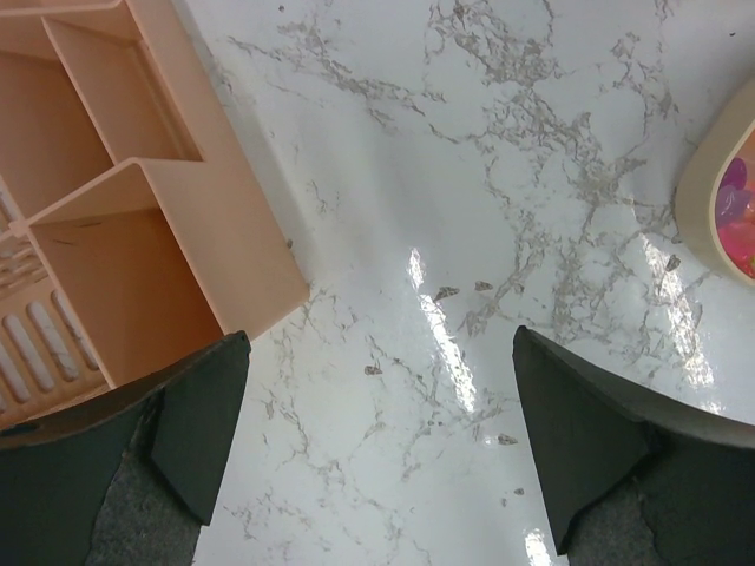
| the purple scoop near 735,177 forward offset from the gripper tips along the gripper's pointing direction | 77 millimetres. |
| the purple scoop near 735,177 left or right of hand | Right. |
